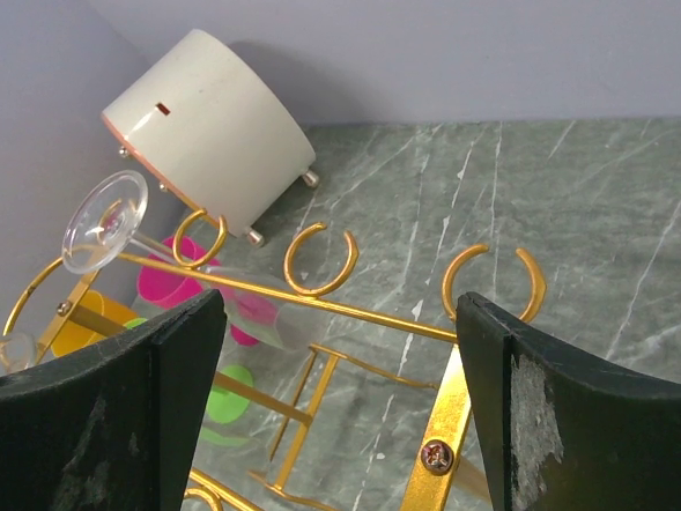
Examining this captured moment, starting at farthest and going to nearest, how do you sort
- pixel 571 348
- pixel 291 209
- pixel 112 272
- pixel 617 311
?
1. pixel 112 272
2. pixel 291 209
3. pixel 617 311
4. pixel 571 348

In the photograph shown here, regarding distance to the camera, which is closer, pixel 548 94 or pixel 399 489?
pixel 399 489

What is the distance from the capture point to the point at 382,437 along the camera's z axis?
19.00 inches

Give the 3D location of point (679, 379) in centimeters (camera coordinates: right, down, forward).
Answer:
(29.5, 10.9, 38.4)

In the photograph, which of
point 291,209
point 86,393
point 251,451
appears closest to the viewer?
point 86,393

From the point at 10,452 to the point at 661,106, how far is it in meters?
0.625

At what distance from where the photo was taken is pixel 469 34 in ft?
1.665

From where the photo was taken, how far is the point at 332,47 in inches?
23.93

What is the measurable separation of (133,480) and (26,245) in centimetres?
72.3

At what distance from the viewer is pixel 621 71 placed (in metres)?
0.474

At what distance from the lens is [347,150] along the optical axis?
28.21 inches

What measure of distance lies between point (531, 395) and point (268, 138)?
0.539 metres

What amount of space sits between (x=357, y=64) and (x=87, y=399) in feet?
2.029

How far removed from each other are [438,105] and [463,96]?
0.042 meters

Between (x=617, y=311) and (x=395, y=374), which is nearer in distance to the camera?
(x=617, y=311)

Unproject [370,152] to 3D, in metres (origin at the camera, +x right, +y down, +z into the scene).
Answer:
(0.046, -0.158, 0.691)

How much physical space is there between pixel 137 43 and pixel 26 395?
33.11 inches

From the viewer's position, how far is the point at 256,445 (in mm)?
547

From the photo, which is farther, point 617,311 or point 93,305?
point 93,305

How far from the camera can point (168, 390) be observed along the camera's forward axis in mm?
103

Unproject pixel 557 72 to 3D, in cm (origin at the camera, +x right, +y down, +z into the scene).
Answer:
(25.1, -21.2, 50.7)

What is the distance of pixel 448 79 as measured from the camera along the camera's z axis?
22.83 inches

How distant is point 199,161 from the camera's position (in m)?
0.549
